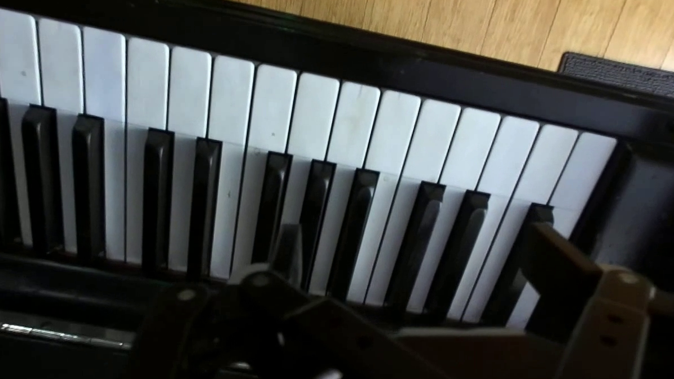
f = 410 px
(1) I'd like the distance from the camera to the dark block @ (645, 204). Answer in centimetres.
Solution: I'd say 25.0 cm.
(2) Can you tell how far the spot at pixel (427, 60) is from the camera (centimetres)?
Solution: Looks like 24.4 cm.
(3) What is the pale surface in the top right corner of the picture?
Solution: A light wooden floor
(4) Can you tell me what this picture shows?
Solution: It looks down at a piano keyboard in a black case, with dark gripper parts reaching in along the bottom and a light wooden floor at the top.
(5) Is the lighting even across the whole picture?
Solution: No, the upper part is fairly bright while the bottom is dim and full of dark shadows.
(6) Find the distance between the spot at pixel (378, 106) and the camera. Answer in centimetres.
Solution: Approximately 23.6 cm.
(7) Determine the distance from the dark block @ (645, 204) to the spot at pixel (92, 60). Answer in centimetres.
Solution: approx 33.0 cm
